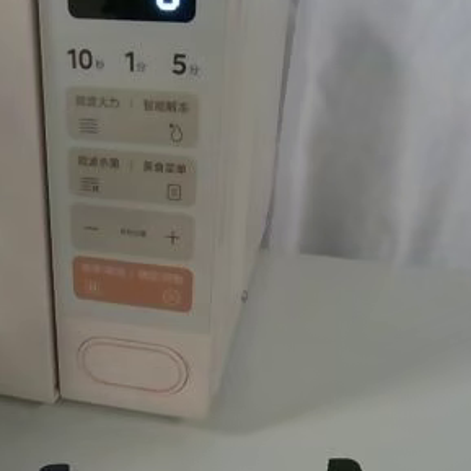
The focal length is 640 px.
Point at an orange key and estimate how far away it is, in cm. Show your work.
Position in the image: (134, 284)
Edges: (73, 277), (193, 291)
Apparent span = sqrt((193 - 73)^2 + (291 - 277)^2) = 121 px
Physical span ≈ 5.9 cm
Distance = focal length * physical span / apparent span = 640 * 5.9 / 121 = 31.2 cm
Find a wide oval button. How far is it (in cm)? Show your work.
Position in the image: (134, 364)
Edges: (79, 357), (187, 373)
Apparent span = sqrt((187 - 79)^2 + (373 - 357)^2) = 109 px
Physical span ≈ 5.6 cm
Distance = focal length * physical span / apparent span = 640 * 5.6 / 109 = 32.9 cm
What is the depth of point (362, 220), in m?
0.620
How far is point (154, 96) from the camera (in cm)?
26.6
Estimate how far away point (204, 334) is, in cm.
30.9
